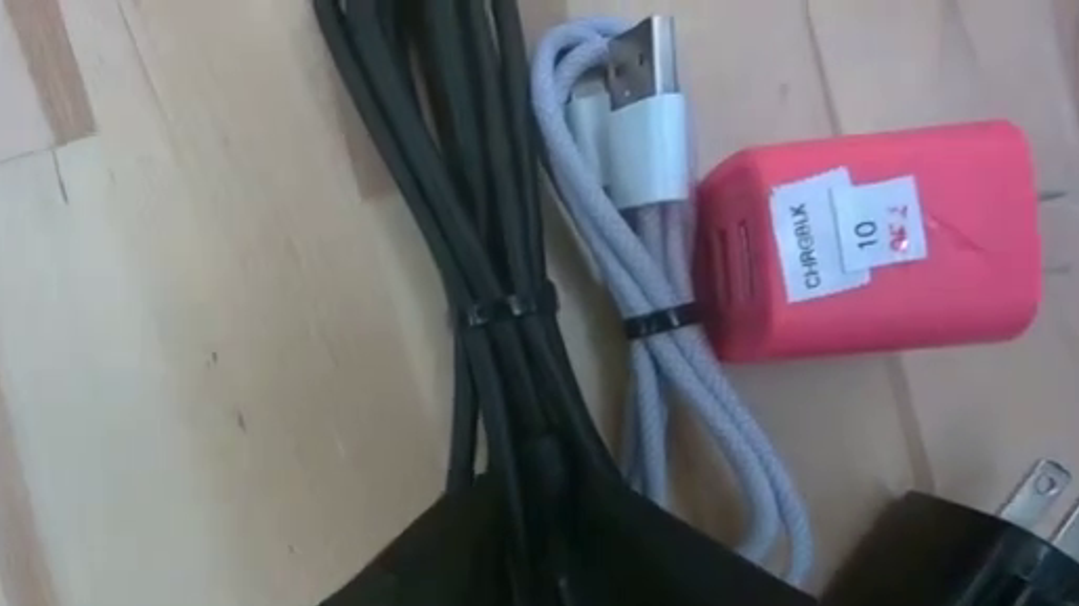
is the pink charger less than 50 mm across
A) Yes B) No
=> A
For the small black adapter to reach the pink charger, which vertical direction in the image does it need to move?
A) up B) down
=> A
